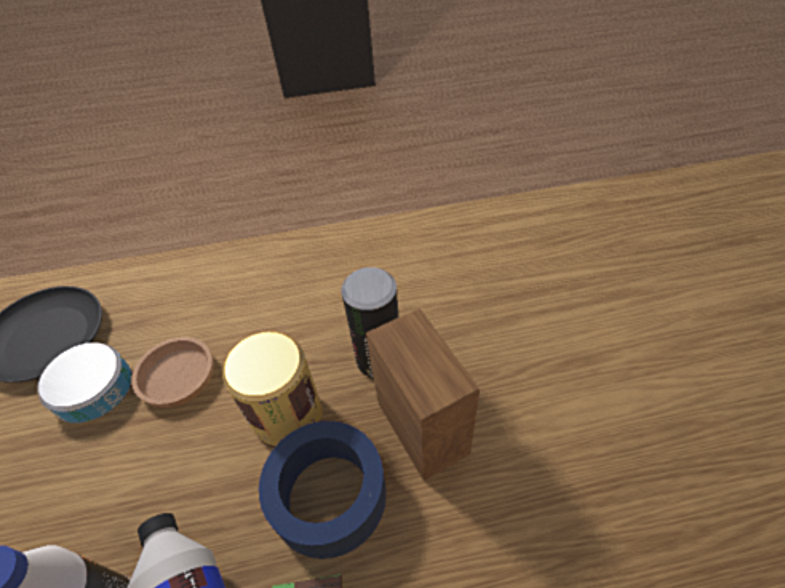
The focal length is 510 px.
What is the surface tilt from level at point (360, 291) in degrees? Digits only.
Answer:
0
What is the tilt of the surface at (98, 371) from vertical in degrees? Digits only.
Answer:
90
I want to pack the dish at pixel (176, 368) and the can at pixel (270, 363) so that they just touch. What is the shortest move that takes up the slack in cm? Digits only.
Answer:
6.4
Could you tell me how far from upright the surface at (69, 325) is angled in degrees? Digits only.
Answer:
90
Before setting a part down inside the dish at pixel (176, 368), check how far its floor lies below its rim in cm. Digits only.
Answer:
1.4
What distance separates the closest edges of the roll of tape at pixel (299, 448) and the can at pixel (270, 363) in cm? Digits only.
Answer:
0.6
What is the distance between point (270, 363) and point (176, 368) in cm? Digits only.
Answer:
19.1
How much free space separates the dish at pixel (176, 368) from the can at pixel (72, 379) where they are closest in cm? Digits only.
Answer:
0.8
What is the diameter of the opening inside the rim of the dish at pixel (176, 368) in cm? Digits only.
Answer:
7.7
